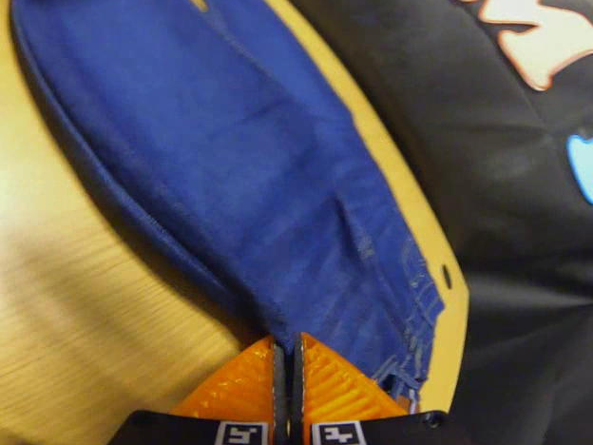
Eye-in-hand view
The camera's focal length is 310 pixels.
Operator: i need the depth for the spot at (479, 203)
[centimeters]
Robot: 58.0
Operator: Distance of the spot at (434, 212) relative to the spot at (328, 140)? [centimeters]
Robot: 42.7
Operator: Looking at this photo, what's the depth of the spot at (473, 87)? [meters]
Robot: 0.479
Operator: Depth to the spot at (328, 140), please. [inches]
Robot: 13.1
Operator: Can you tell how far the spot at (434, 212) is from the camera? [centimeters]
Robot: 64.2
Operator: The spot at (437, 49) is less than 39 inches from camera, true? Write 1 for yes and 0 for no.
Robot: 1
